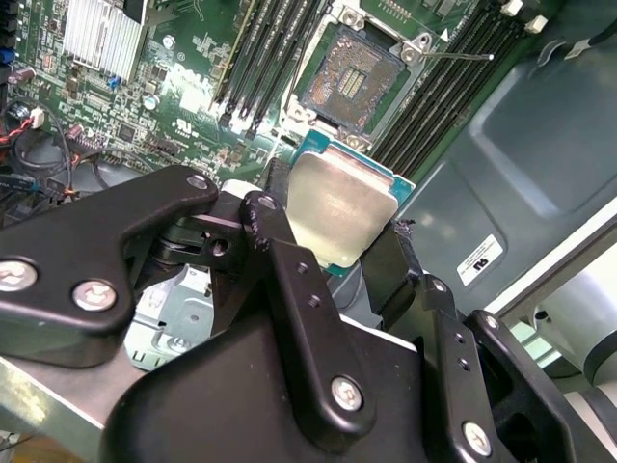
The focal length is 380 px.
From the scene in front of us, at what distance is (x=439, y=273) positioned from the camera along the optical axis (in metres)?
0.245

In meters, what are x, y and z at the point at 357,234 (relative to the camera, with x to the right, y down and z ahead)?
(0.020, 0.002, 0.149)

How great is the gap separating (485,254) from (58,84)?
30.7 centimetres

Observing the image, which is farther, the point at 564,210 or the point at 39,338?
the point at 564,210

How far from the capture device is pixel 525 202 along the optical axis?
20.4 cm

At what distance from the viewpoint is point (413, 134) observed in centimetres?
28.5

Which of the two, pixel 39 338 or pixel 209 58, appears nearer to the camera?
pixel 39 338

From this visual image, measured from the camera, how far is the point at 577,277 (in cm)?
34.1

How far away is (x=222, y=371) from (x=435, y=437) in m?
0.040

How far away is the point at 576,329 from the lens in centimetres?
33.4

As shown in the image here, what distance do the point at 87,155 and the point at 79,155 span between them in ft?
0.039

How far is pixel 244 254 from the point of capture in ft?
0.354

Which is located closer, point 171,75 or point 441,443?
point 441,443

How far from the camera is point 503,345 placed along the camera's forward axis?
104 millimetres

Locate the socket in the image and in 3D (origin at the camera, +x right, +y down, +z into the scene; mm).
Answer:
[355, 75], at (33, -106, 262)

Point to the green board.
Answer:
(183, 96)

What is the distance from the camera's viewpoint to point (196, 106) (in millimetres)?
278

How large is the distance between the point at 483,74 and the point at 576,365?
27.7 cm

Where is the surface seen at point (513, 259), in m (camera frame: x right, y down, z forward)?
(0.105, 0.016, 0.193)
